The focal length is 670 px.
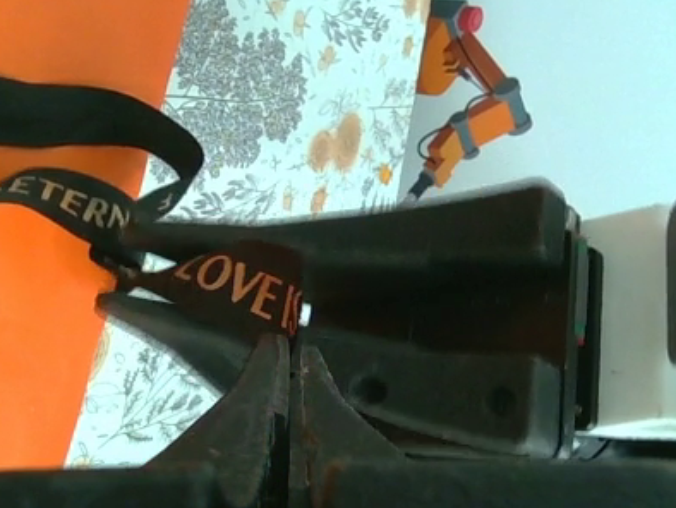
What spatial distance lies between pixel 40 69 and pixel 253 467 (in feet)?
0.66

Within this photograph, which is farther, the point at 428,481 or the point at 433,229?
the point at 433,229

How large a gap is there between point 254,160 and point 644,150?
0.38 metres

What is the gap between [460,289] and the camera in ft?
0.61

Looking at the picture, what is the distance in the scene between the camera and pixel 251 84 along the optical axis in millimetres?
401

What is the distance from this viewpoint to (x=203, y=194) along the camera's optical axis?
1.265 feet

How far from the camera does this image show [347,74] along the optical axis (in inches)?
19.79

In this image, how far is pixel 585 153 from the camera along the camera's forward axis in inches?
25.11

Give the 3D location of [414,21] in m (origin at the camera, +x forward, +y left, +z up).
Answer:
(0.588, -0.065, 0.200)

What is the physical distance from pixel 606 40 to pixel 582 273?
0.51 metres

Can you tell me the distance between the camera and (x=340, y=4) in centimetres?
47.1

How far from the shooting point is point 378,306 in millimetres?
204

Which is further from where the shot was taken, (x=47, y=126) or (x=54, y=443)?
(x=54, y=443)

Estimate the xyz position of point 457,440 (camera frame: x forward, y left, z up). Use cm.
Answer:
(16.0, -2.8, -4.4)

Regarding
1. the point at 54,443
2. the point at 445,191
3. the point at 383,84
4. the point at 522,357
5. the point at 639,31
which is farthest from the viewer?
the point at 445,191

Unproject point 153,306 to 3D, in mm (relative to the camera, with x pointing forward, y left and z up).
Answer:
(183, 51, -15)

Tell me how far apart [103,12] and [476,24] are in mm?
491

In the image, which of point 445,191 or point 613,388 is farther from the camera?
point 445,191

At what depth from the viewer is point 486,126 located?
0.67 meters

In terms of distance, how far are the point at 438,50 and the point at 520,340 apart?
0.56 m

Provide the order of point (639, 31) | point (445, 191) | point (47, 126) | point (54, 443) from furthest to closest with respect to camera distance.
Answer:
1. point (445, 191)
2. point (639, 31)
3. point (54, 443)
4. point (47, 126)

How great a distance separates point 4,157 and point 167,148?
0.10 m

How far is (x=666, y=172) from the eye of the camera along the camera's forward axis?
61.0 centimetres
